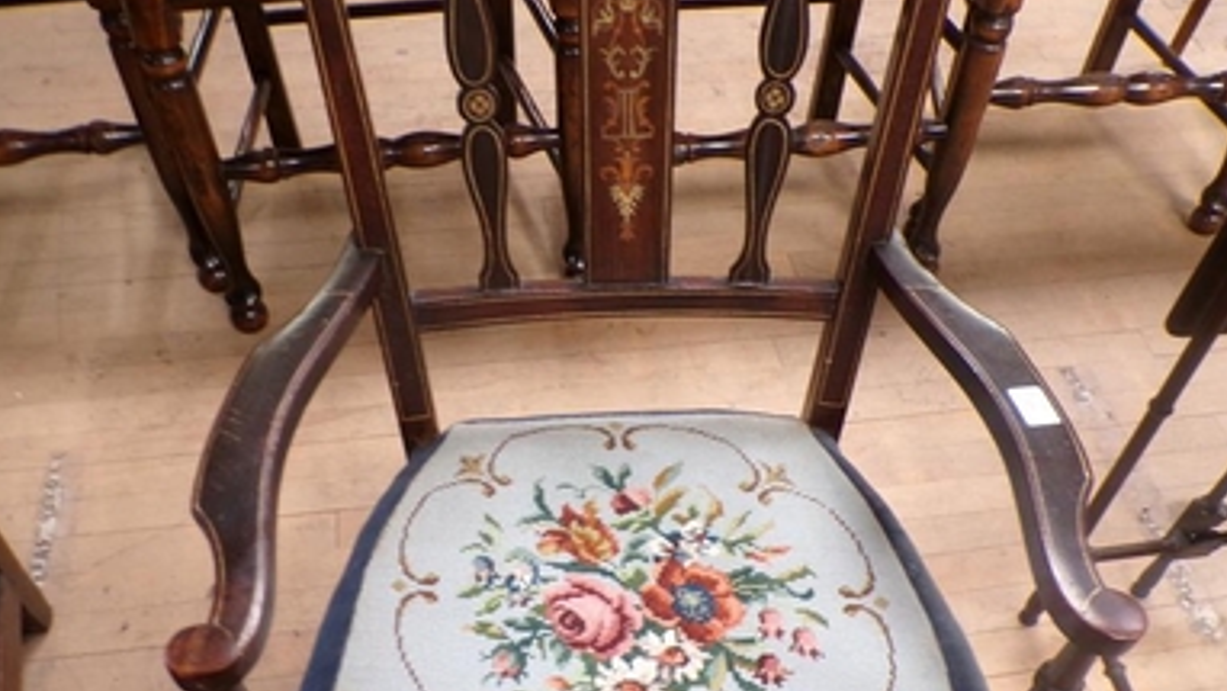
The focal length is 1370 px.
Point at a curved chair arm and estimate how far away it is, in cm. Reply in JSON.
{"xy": [258, 474], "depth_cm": 84.9}
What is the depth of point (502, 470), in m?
1.083
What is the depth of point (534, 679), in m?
0.969
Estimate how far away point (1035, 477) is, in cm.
86.9
